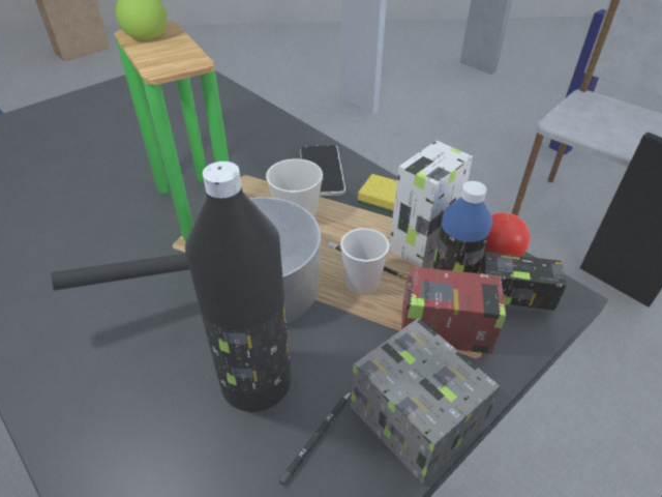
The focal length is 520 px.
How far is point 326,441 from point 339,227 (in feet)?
1.209

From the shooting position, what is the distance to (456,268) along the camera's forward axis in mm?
724

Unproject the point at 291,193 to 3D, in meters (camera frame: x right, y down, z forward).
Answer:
(-0.060, -0.083, 0.777)

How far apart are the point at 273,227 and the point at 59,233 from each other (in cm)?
52.4

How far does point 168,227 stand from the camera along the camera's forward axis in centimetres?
85.0

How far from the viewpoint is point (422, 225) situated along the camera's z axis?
0.731 metres

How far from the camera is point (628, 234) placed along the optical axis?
5.996 ft

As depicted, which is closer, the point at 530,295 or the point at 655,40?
the point at 530,295

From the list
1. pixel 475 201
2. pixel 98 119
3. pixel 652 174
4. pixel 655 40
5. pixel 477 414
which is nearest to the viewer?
pixel 477 414

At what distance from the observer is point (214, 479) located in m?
0.552

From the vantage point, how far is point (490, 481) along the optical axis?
1.442 meters

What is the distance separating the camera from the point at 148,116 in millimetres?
818

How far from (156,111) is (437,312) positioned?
43.7cm

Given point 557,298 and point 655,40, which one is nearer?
point 557,298

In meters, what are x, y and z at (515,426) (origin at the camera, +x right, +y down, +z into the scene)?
(0.556, 0.535, 1.564)

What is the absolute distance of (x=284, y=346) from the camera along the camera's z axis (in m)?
0.571

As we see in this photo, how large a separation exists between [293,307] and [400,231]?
20.2 cm
